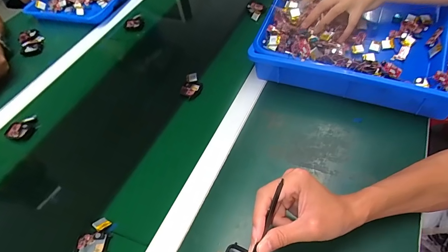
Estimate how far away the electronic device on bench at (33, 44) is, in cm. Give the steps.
Edges: (31, 28), (31, 56)
Real size: about 6.9 cm
Apparent size = 56 - 28 = 28 px
Focal length: about 280 px
Distance = focal length * real size / apparent size = 280 * 6.9 / 28 = 69.0 cm
